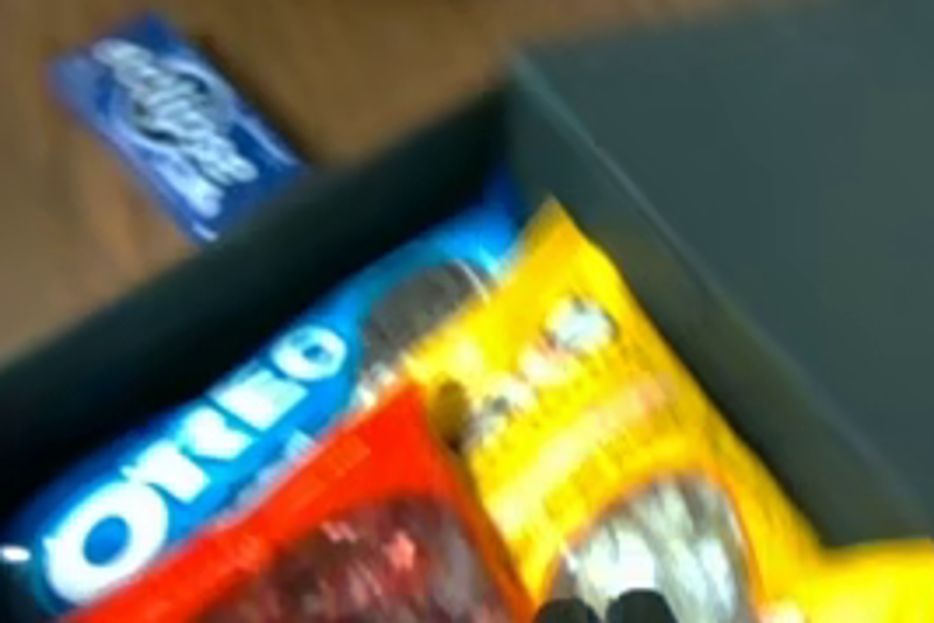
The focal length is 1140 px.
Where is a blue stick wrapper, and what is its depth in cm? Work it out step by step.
Pixel: (148, 92)
Edges: (127, 163), (220, 78)
Span in pixels = √((220 − 127)² + (163 − 78)²) = 126 px
Real span ≈ 3.7 cm
Depth = focal length × real span / span in pixels = 1140 × 3.7 / 126 = 33.5 cm
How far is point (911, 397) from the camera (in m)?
0.285
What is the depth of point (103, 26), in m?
0.368
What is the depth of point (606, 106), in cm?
29.3
